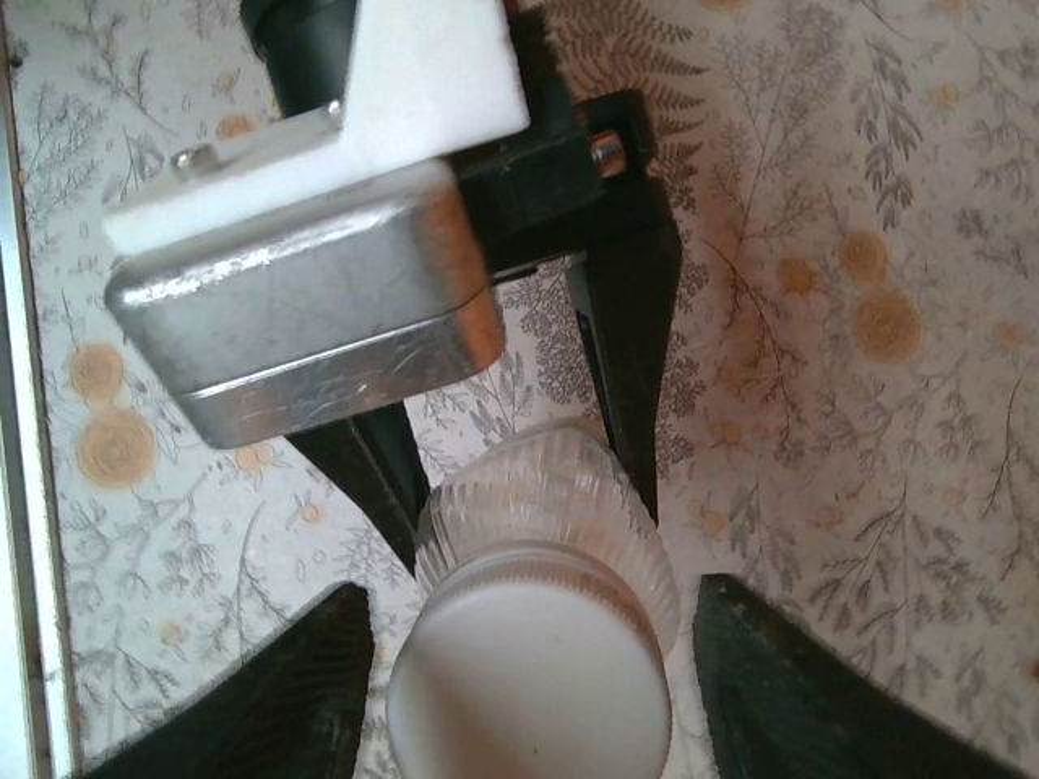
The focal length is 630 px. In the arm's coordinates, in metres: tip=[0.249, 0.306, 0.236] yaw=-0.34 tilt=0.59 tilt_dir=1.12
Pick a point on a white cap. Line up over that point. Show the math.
White cap: at (528, 672)
Going straight down, the gripper lands at: (535, 607)
Gap right in the picture ≈ -0.002 m
Gap up in the picture ≈ -0.006 m
Picture right, in the arm's axes = (cos(yaw), sin(yaw)) = (cos(-0.34), sin(-0.34)) = (0.943, -0.333)
Picture up, in the arm's axes = (-sin(yaw), cos(yaw)) = (0.333, 0.943)
Move = gap right · picture right + gap up · picture up = -0.002 · (0.943, -0.333) + (-0.006) · (0.333, 0.943) = (-0.004, -0.005) m
Goal = tip + move = (0.249, 0.306) + (-0.004, -0.005) = (0.245, 0.301) m
Distance to move = √((-0.004)² + (-0.005)²) = 0.006 m
Lined up before the move (within 0.02 m)? 0.006 < 0.02, so yes
